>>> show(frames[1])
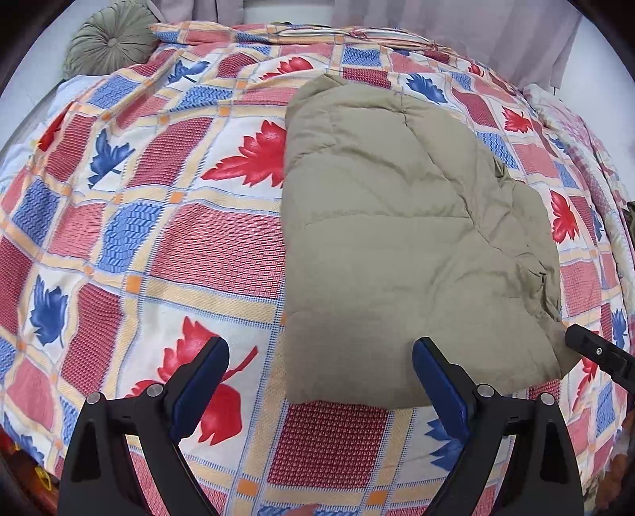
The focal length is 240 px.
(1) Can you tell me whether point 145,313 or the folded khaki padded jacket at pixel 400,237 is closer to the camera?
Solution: The folded khaki padded jacket at pixel 400,237
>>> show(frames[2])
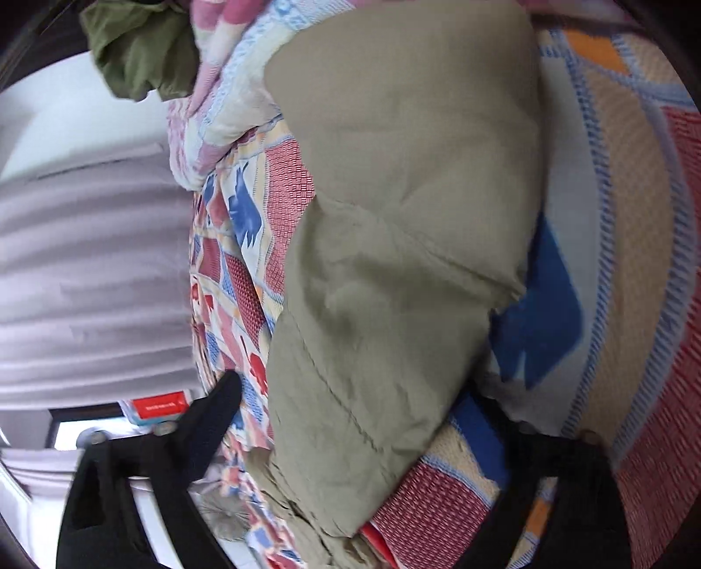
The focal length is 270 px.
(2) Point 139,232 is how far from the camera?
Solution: Around 75.8 cm
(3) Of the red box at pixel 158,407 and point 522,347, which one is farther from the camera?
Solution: The red box at pixel 158,407
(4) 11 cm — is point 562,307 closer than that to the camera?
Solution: Yes
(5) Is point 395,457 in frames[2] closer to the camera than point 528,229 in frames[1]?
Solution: Yes
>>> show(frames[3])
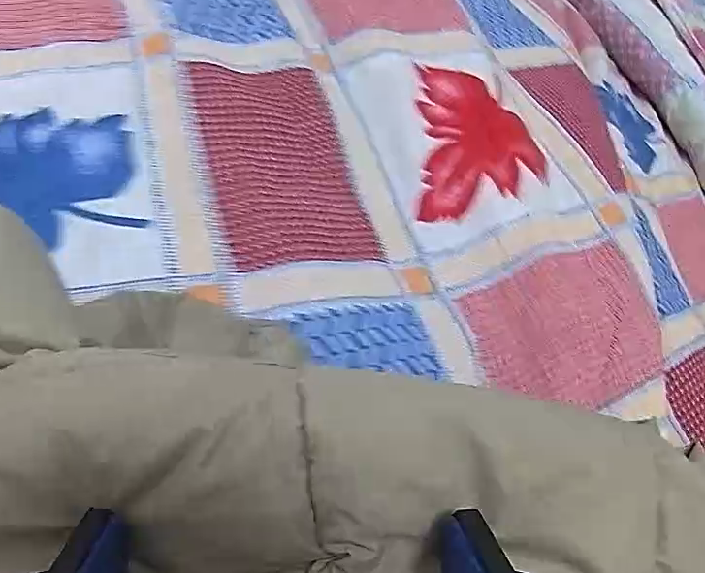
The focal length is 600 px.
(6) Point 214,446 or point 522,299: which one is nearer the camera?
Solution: Point 214,446
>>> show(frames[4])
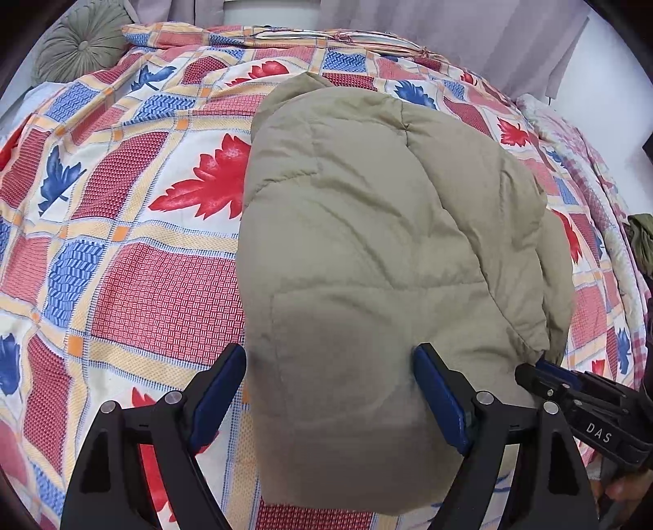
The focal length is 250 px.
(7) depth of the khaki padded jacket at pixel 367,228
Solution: Around 12.5 cm
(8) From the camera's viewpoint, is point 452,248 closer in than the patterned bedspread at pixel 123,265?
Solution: Yes
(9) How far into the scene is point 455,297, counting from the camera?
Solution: Around 13.0 cm
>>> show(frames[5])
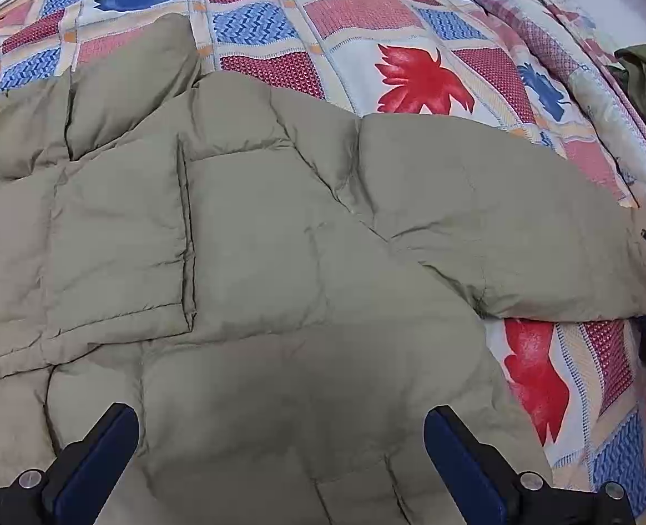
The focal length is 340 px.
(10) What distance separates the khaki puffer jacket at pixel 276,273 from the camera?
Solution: Around 18.0 cm
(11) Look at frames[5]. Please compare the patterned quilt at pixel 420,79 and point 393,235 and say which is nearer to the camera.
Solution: Point 393,235
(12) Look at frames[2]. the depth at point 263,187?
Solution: Around 25.3 cm
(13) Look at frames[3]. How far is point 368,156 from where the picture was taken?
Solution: Around 36.9 cm
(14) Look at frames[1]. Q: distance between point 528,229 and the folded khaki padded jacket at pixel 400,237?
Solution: Around 17.5 cm
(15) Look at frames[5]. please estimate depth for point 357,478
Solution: Around 14.0 cm
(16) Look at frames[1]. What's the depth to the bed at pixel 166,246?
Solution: Around 23.0 cm
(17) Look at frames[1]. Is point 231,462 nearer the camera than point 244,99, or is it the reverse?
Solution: Point 231,462
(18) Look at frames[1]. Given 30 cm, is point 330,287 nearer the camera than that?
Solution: Yes
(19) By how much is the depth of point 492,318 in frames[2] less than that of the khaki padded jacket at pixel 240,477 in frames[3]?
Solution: 2.7 cm
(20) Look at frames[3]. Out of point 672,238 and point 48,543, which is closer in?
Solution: Point 48,543
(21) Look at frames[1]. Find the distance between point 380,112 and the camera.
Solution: Around 18.6 cm
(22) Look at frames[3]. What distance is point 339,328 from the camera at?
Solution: Around 28.4 cm
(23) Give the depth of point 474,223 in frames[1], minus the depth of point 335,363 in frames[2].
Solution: 3.2 cm
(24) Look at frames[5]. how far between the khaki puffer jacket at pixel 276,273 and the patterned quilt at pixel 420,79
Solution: Around 25.9 cm
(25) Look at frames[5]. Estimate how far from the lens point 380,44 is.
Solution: Around 32.4 cm
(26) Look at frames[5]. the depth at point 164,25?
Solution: Around 20.9 cm
